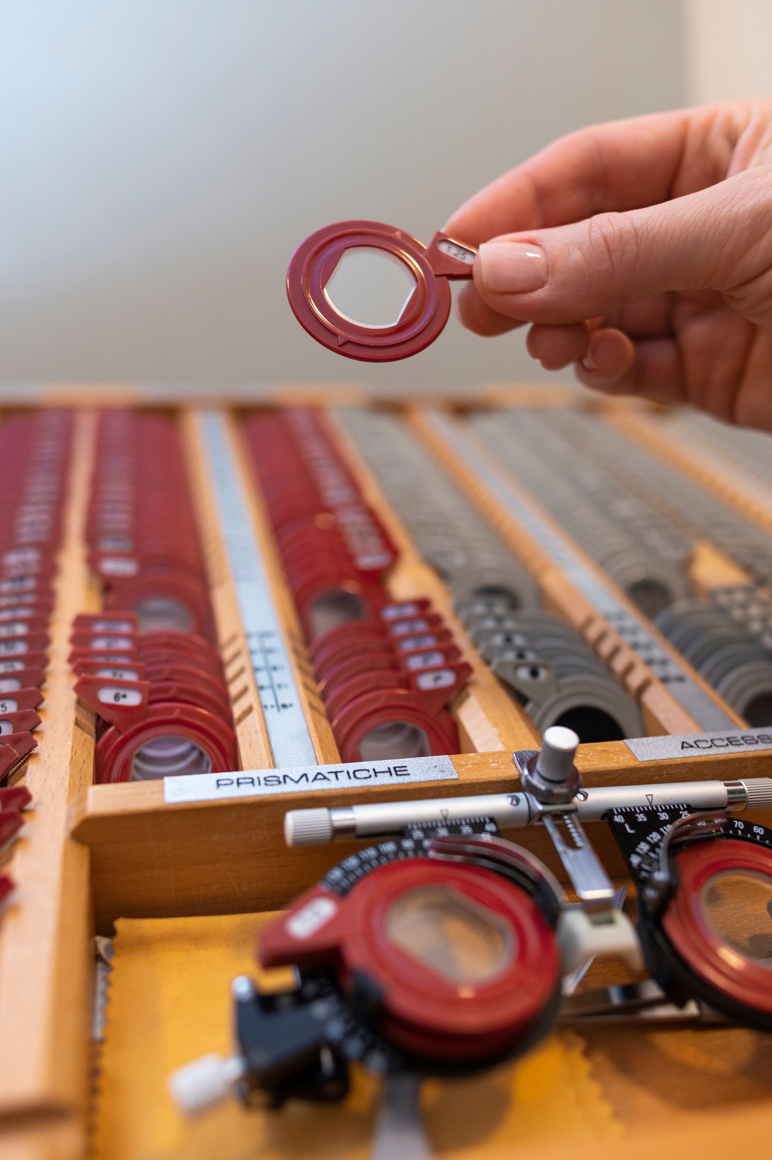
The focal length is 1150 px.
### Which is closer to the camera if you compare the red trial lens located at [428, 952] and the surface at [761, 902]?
red trial lens located at [428, 952]

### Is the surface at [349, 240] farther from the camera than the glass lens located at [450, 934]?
yes

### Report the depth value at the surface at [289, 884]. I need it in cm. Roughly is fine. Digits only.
24

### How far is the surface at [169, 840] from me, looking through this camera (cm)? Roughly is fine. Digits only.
23

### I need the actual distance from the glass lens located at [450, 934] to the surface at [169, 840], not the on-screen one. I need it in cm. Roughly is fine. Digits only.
6

